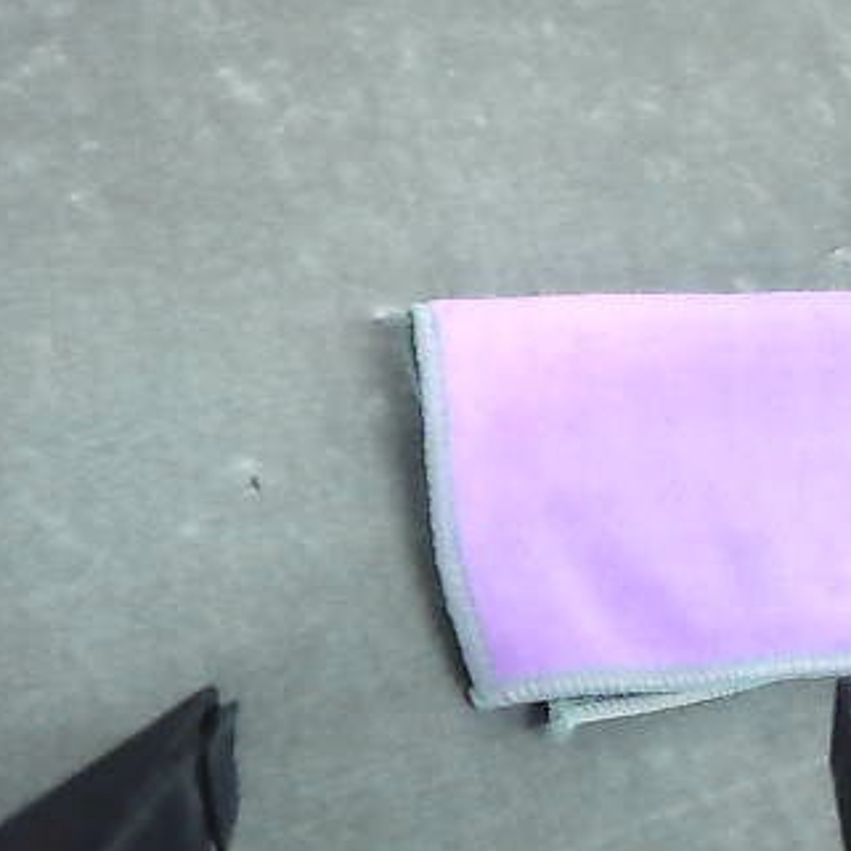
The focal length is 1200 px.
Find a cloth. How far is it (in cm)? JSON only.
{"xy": [703, 497], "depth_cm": 34.4}
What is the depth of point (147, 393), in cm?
31.8
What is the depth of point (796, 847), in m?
0.314
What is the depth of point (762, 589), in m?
0.337
